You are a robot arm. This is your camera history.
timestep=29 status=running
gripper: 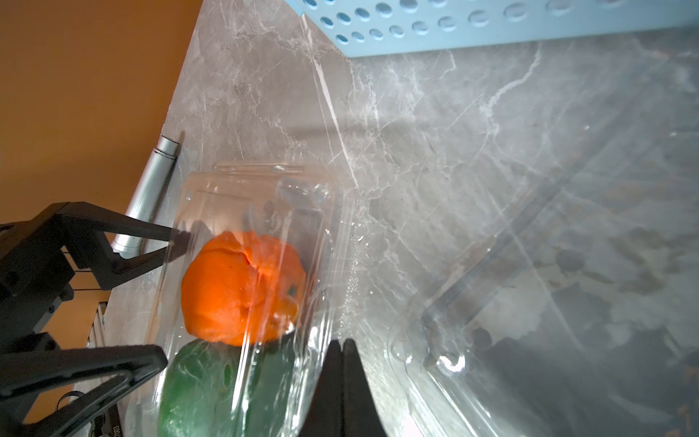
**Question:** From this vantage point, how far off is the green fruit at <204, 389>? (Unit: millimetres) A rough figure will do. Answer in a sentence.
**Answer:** The distance from the camera to the green fruit at <204, 389> is 148 mm.

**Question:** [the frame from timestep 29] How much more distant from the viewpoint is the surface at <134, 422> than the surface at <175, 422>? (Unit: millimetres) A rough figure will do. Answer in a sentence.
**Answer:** Along the viewing axis, the surface at <134, 422> lies beyond the surface at <175, 422> by 164 mm.

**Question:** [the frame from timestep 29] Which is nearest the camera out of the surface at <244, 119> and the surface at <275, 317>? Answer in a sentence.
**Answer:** Between the surface at <275, 317> and the surface at <244, 119>, the nearer to the camera turns out to be the surface at <275, 317>.

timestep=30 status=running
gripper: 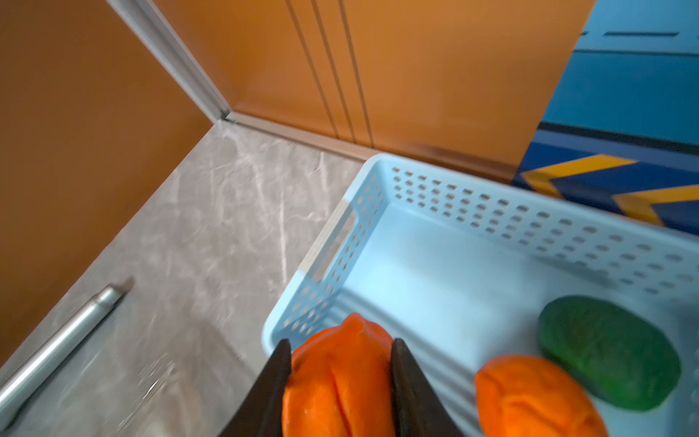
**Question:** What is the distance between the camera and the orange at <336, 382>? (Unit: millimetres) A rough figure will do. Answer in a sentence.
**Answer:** Measured from the camera, the orange at <336, 382> is 78 mm away.

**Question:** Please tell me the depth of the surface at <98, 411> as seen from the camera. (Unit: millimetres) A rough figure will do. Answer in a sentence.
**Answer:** In camera coordinates, the surface at <98, 411> has a depth of 312 mm.

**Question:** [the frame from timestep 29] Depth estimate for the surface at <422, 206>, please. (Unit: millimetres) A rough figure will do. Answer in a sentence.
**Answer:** The surface at <422, 206> sits 138 mm from the camera.

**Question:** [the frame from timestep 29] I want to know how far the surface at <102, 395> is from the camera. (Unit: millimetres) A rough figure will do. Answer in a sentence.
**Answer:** The range from the camera to the surface at <102, 395> is 117 mm.

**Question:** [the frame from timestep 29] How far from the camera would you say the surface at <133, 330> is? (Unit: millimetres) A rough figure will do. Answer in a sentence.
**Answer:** Measured from the camera, the surface at <133, 330> is 375 mm away.

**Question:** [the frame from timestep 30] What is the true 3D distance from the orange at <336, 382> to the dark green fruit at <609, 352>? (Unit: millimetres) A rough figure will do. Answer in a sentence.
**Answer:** The straight-line distance between the orange at <336, 382> and the dark green fruit at <609, 352> is 201 mm.

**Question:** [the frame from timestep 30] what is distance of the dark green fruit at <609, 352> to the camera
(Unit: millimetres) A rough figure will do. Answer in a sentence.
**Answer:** Relative to the camera, the dark green fruit at <609, 352> sits at a depth of 162 mm.

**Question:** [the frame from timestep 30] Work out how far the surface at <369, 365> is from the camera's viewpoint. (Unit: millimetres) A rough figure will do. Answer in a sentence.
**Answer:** The surface at <369, 365> has a depth from the camera of 86 mm.

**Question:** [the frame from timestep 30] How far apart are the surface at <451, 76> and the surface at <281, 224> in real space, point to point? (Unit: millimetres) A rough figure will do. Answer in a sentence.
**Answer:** The segment joining the surface at <451, 76> and the surface at <281, 224> has a length of 276 mm.

